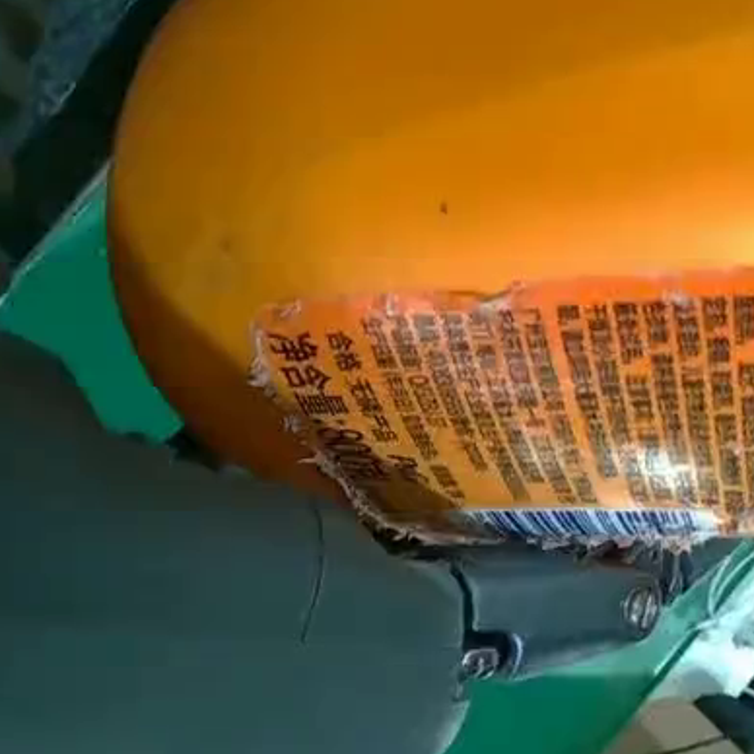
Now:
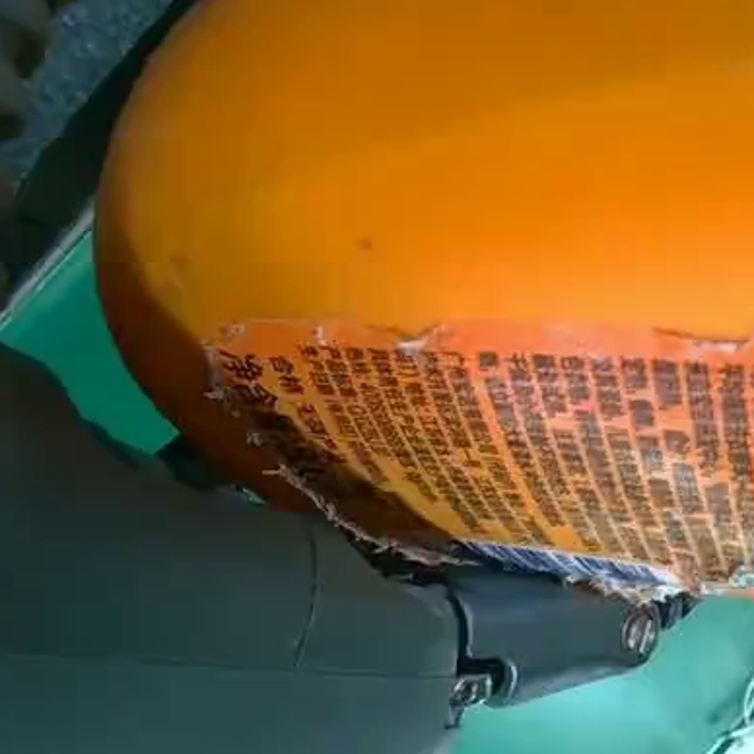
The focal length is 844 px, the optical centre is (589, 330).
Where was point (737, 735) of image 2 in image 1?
[702, 627]
